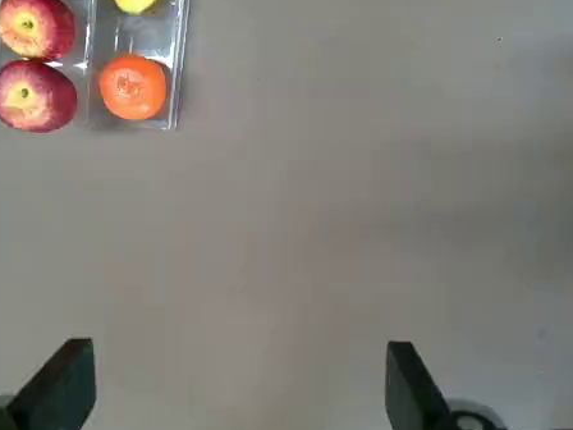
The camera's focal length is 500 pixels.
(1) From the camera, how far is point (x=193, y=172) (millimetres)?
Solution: 644 mm.
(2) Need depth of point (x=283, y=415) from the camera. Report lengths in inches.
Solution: 28.5 in.
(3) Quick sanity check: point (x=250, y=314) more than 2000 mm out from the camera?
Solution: No.
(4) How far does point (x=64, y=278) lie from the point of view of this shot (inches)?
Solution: 26.8 in.
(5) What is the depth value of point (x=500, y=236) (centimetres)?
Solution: 66.0 cm.
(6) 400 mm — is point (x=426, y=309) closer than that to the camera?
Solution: No.
